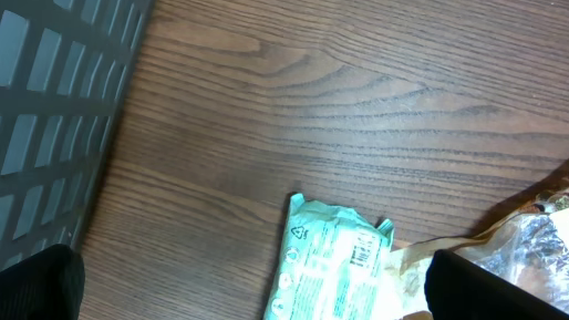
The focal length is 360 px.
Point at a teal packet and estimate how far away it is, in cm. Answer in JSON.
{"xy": [334, 249], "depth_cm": 25.7}
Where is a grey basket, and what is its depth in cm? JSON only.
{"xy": [22, 11], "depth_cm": 13.0}
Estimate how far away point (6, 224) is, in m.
0.162
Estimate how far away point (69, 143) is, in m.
0.205
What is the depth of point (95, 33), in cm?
19.5
